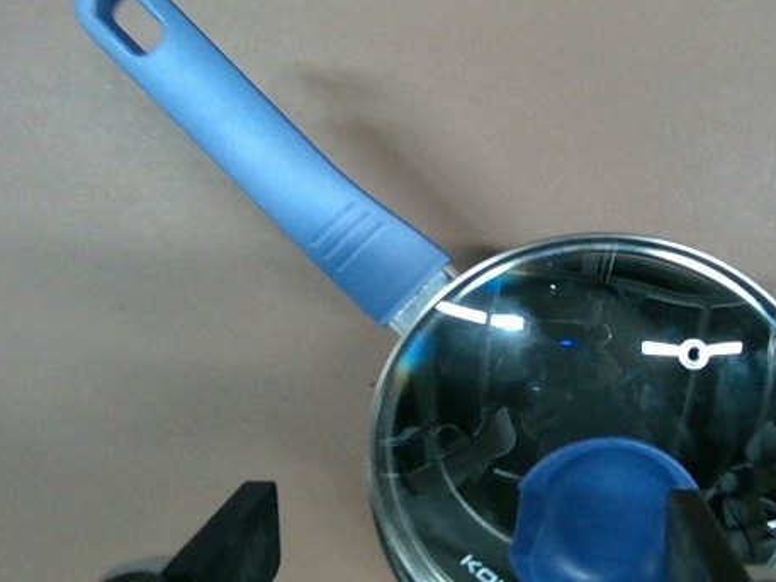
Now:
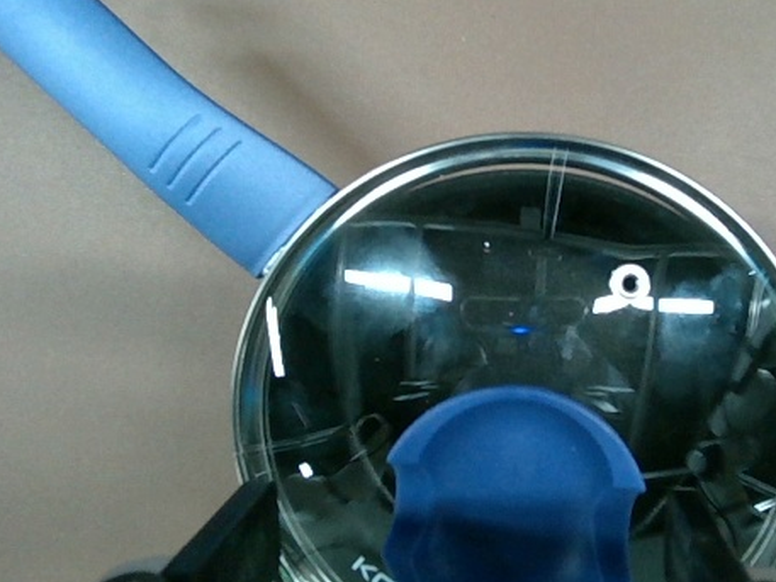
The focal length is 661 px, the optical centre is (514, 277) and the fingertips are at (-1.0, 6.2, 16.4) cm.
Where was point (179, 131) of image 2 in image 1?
[338, 215]
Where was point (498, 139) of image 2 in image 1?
[577, 239]
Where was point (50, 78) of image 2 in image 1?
[241, 172]
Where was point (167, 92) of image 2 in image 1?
[330, 184]
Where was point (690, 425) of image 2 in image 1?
[724, 450]
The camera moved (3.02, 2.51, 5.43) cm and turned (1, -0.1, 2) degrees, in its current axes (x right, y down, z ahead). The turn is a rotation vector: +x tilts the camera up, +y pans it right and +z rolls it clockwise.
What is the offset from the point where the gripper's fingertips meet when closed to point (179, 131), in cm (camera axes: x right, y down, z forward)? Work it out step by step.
Same point in image 1: (338, 215)
Lens distortion: small
With the camera's turn undone = (338, 215) rotated by (-1, 0.1, -2) degrees = (338, 233)
Disparity in x = 338 − 179 = 159 px
Pixels from centre = 338 − 514 = -176 px
Depth = (focal length × move right − pixels from centre × move ahead) / disparity = (661 × 3.02 − (-176) × 5.43) / 159 = (1996.22 − (-955.68)) / 159 = 2951.9 / 159 = 18.6 cm
Right of the camera = (x − centre x) × depth / focal length = (179 − 514) × 18.6 / 661 = -9.4 cm
Down from the camera = (y − centre y) × depth / focal length = (131 − 277) × 18.6 / 661 = -4.1 cm
Offset = (right, down, depth) − fingertips = (-9.4, -4.1, 18.6) − (-1.0, 6.2, 16.4) = (-8.4, -10.3, 2.2) cm
Between the fingers? no
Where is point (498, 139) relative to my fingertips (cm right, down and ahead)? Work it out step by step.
Same point in image 1: (577, 239)
Lens distortion: small
With the camera's turn undone = (577, 239) rotated by (-1, 0.1, -2) degrees = (577, 248)
Disparity in y = 248 − 139 = 109 px
Pixels from centre = 248 − 277 = -29 px
Depth = (focal length × move down − pixels from centre × move ahead) / disparity = (661 × 2.51 − (-29) × 5.43) / 109 = (1659.11 − (-157.47)) / 109 = 1816.58 / 109 = 16.7 cm
Right of the camera = (x − centre x) × depth / focal length = (498 − 514) × 16.7 / 661 = -0.4 cm
Down from the camera = (y − centre y) × depth / focal length = (139 − 277) × 16.7 / 661 = -3.5 cm
Offset = (right, down, depth) − fingertips = (-0.4, -3.5, 16.7) − (-1.0, 6.2, 16.4) = (0.6, -9.7, 0.3) cm
Between the fingers? no
